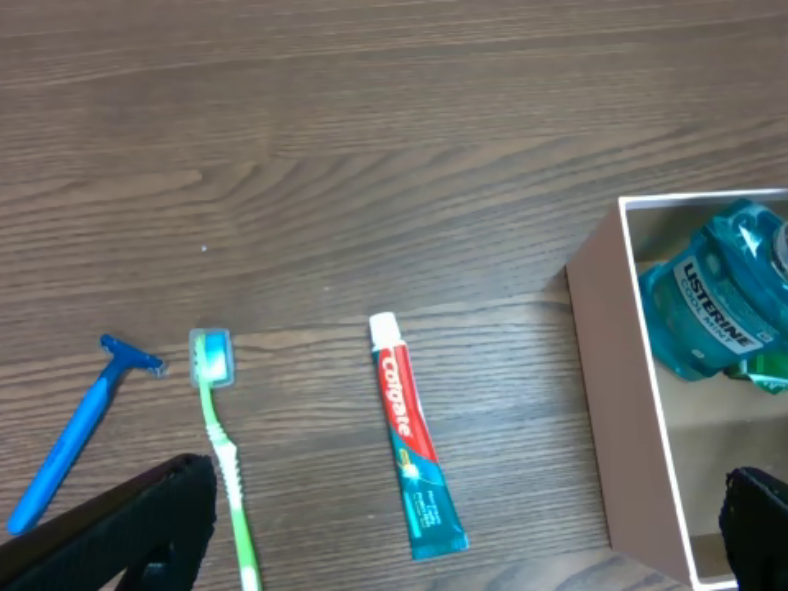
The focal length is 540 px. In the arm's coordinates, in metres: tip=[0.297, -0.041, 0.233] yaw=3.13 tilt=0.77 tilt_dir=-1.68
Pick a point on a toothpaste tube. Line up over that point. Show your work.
Toothpaste tube: pixel (416, 435)
Going straight down, the gripper lands at: (427, 472)
Error right in the picture ≈ -0.007 m
Error up in the picture ≈ 0.021 m
Picture right, in the arm's axes = (cos(yaw), sin(yaw)) = (cos(3.13), sin(3.13)) = (-1.000, 0.012)
Picture up, in the arm's axes = (-sin(yaw), cos(yaw)) = (-0.012, -1.000)
Move = error right * picture right + error up * picture up = -0.007 * (-1.000, 0.012) + 0.021 * (-0.012, -1.000) = (0.007, -0.021) m
Target = tip + move = (0.297, -0.041) + (0.007, -0.021) = (0.304, -0.062) m
Distance to move = sqrt(0.007^2 + (-0.021)^2) = 0.022 m
Already lined up (within 0.02 m)? 0.022 >= 0.02, so no
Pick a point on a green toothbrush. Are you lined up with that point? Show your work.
Green toothbrush: pixel (222, 444)
Going straight down, the gripper lands at: (427, 472)
Error right in the picture ≈ -0.120 m
Error up in the picture ≈ 0.016 m
Picture right, in the arm's axes = (cos(yaw), sin(yaw)) = (cos(3.13), sin(3.13)) = (-1.000, 0.012)
Picture up, in the arm's axes = (-sin(yaw), cos(yaw)) = (-0.012, -1.000)
Move = error right * picture right + error up * picture up = -0.120 * (-1.000, 0.012) + 0.016 * (-0.012, -1.000) = (0.120, -0.017) m
Target = tip + move = (0.297, -0.041) + (0.120, -0.017) = (0.417, -0.058) m
Distance to move = sqrt(0.120^2 + (-0.017)^2) = 0.121 m
Lined up (within 0.02 m)? 0.121 >= 0.02, so no
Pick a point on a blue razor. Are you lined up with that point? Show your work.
Blue razor: pixel (79, 430)
Going straight down, the gripper lands at: (427, 472)
Error right in the picture ≈ -0.198 m
Error up in the picture ≈ 0.021 m
Picture right, in the arm's axes = (cos(yaw), sin(yaw)) = (cos(3.13), sin(3.13)) = (-1.000, 0.012)
Picture up, in the arm's axes = (-sin(yaw), cos(yaw)) = (-0.012, -1.000)
Move = error right * picture right + error up * picture up = -0.198 * (-1.000, 0.012) + 0.021 * (-0.012, -1.000) = (0.198, -0.023) m
Target = tip + move = (0.297, -0.041) + (0.198, -0.023) = (0.495, -0.064) m
Distance to move = sqrt(0.198^2 + (-0.023)^2) = 0.199 m
Lined up (within 0.02 m)? 0.199 >= 0.02, so no
